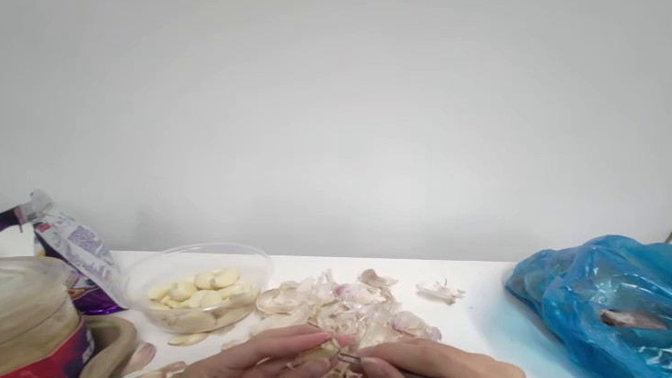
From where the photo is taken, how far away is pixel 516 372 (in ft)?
0.383

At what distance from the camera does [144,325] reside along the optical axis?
286mm

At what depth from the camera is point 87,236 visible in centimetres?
33.9

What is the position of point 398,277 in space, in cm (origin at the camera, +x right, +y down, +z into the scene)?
(9.0, 17.2, 38.7)

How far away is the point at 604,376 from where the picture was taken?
0.199 m

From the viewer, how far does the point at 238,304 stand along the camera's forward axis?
0.883 ft

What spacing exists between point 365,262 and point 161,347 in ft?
0.906

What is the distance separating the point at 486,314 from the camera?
1.038ft

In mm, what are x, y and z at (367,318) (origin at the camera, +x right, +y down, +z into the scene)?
(33, 183, 278)

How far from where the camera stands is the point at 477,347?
10.26 inches

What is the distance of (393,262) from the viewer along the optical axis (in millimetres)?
443

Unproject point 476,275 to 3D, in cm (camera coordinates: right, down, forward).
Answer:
(22.2, 18.2, 41.1)

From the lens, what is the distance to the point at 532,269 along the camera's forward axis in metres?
0.341

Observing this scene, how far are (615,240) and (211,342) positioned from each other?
512mm
